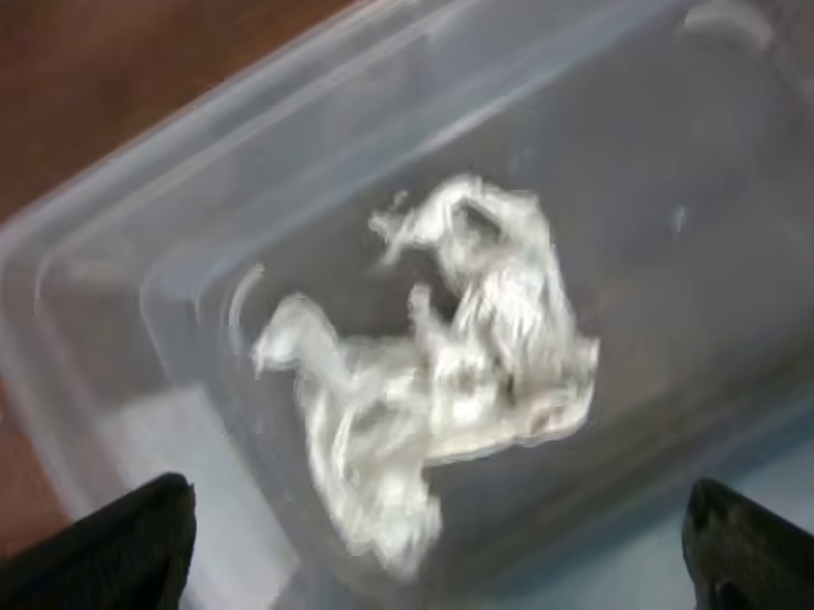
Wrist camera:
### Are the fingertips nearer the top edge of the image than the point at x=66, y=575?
Yes

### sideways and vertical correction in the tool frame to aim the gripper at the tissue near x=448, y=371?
4mm right, 43mm down

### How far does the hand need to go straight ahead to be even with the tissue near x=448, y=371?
Approx. 113mm

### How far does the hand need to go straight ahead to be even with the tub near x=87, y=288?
Approx. 141mm

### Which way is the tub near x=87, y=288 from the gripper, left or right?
Left

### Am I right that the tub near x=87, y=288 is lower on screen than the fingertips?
No

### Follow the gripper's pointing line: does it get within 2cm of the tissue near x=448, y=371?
No

